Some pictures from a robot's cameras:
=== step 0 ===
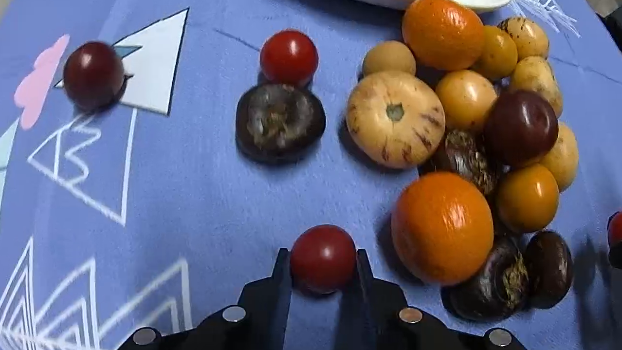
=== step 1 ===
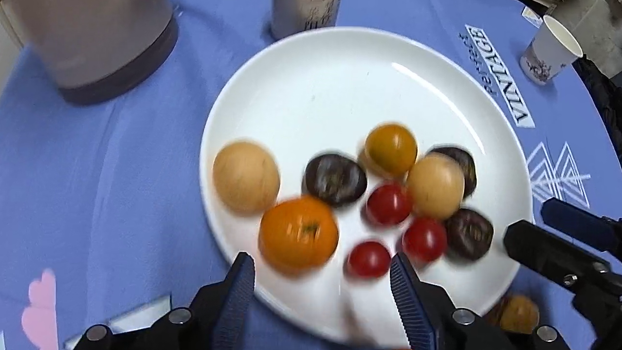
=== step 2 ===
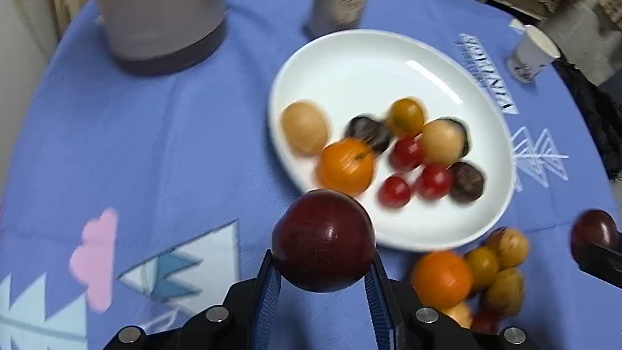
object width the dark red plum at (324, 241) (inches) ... 1.5
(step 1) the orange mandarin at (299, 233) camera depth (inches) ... 6.3
